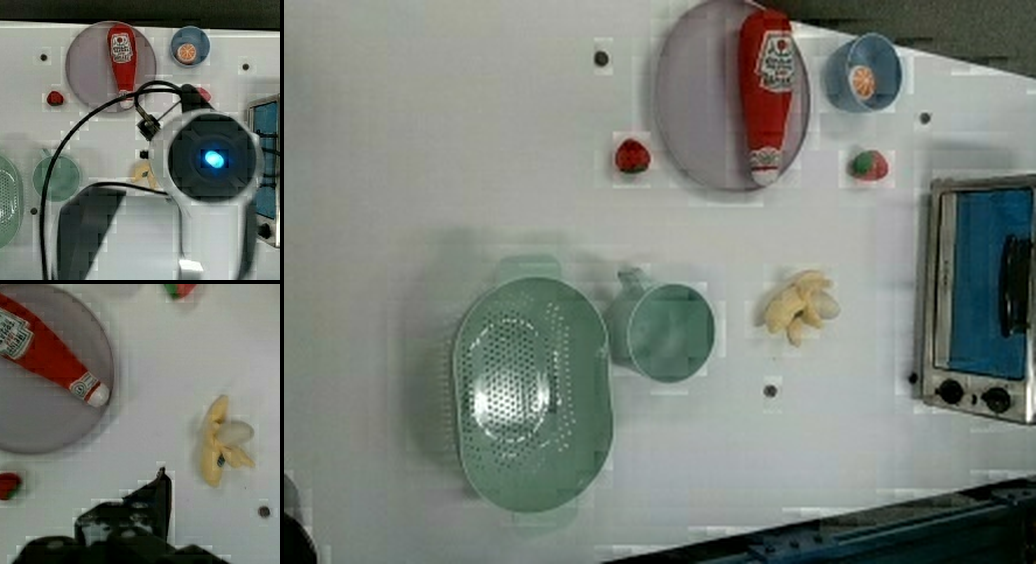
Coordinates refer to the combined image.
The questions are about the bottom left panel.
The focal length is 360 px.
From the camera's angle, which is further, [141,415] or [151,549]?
[141,415]

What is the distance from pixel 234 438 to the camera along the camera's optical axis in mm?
499

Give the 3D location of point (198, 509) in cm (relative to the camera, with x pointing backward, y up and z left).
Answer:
(-52.2, -12.6, -8.6)

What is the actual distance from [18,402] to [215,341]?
0.989ft

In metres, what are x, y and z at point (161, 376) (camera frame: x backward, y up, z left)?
(-0.542, 0.071, -0.032)

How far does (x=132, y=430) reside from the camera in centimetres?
54.7

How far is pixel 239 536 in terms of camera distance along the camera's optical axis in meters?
0.510

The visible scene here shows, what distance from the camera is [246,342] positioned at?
1.728ft

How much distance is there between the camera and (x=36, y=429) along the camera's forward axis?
21.37 inches

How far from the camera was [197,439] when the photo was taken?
52.8 centimetres

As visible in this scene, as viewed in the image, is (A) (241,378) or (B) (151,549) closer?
(B) (151,549)

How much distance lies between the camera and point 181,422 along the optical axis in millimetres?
533

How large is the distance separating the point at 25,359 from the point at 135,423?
0.570 ft

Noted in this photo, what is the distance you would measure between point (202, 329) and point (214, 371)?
2.67 inches

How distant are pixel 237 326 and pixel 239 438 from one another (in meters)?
0.172

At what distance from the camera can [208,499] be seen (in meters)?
0.521
